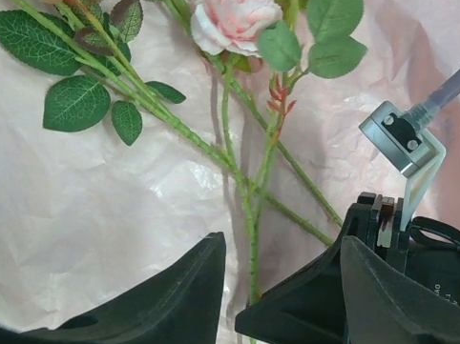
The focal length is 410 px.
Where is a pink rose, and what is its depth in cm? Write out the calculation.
Location: (237, 10)
Edge pixels: (201, 0), (258, 32)
Size in the image = sqrt((258 - 201)**2 + (32 - 0)**2) = 65 px
Actual size ~ 4.4 cm
Depth = focal length * actual size / size in the image = 410 * 4.4 / 65 = 27.8 cm
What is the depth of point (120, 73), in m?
0.256
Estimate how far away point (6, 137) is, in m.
0.220
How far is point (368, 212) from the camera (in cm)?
21.9
